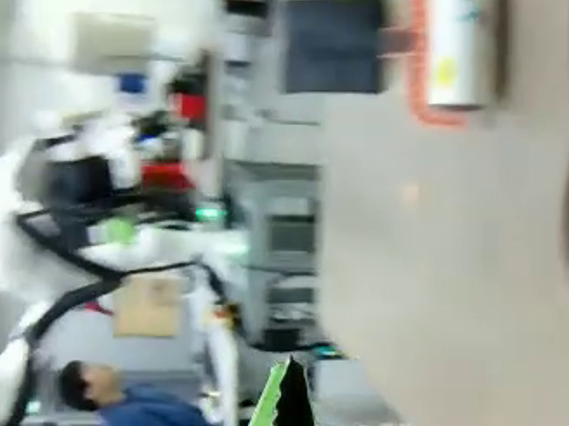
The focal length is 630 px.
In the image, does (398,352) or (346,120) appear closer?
(398,352)

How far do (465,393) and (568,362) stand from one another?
0.494ft

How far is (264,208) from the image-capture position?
2.18 meters

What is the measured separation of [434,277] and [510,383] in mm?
148

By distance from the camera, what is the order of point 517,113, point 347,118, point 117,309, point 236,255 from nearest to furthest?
point 517,113 → point 347,118 → point 236,255 → point 117,309

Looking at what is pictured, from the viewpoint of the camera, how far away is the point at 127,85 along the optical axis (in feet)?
17.88

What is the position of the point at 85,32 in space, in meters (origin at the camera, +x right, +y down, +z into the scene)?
(-1.850, -1.631, 5.467)

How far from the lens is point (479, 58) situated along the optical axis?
452 mm

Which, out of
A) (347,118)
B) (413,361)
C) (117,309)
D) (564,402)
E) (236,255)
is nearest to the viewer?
(564,402)

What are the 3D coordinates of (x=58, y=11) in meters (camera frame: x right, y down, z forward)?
(-2.126, -1.826, 5.407)

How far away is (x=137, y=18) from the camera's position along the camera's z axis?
5539mm

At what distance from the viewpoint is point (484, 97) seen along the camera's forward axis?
1.513 ft

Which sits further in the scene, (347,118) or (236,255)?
(236,255)

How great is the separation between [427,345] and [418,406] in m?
0.07

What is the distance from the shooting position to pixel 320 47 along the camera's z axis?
48.7 cm

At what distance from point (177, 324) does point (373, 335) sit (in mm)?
2421

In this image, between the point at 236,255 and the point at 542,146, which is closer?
the point at 542,146

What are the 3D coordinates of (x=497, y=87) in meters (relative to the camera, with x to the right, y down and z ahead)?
(0.165, -0.098, 0.469)

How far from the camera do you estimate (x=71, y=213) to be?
62.9cm

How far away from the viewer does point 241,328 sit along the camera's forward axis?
2.25m

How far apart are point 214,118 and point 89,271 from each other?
1.35 meters

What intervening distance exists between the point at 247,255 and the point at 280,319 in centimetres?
30.0

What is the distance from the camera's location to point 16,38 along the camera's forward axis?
536.6 centimetres
